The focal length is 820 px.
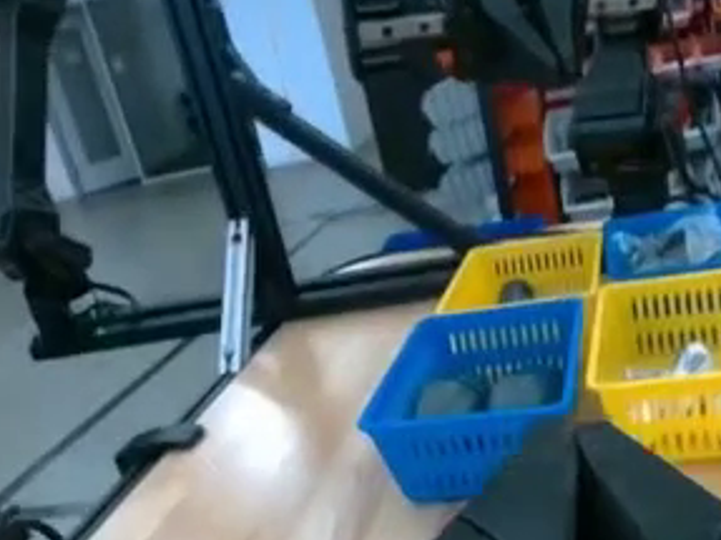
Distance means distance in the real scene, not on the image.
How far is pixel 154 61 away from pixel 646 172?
4377mm

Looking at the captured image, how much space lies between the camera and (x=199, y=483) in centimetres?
53.3

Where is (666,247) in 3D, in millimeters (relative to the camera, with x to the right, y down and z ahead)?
(228, -17, 582)

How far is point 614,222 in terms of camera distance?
0.652m

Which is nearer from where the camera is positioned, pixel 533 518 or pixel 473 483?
pixel 533 518

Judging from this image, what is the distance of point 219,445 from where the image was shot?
1.901ft

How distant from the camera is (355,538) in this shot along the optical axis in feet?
1.391

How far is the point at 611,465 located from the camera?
84 millimetres

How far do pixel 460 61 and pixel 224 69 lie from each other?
1.183 ft

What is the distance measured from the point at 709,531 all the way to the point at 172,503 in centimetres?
48.9

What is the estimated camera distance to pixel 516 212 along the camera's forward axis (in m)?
2.625

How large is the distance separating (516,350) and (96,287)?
20.92 inches

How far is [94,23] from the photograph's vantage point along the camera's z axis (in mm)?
4710

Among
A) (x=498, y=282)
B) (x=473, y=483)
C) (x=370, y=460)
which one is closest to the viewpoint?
(x=473, y=483)

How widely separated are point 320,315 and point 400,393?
33.6cm

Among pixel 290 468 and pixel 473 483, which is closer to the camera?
pixel 473 483

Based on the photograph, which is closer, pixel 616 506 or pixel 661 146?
pixel 616 506

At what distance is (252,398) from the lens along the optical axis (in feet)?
2.133

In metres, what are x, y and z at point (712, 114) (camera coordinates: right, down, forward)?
(0.917, -0.409, 2.031)

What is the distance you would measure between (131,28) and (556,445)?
16.226 ft

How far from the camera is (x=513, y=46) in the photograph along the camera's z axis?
39.7 centimetres

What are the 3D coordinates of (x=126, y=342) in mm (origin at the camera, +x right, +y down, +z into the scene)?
(-232, 75, 867)

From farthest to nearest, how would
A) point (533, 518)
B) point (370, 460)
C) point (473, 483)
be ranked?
point (370, 460) > point (473, 483) > point (533, 518)
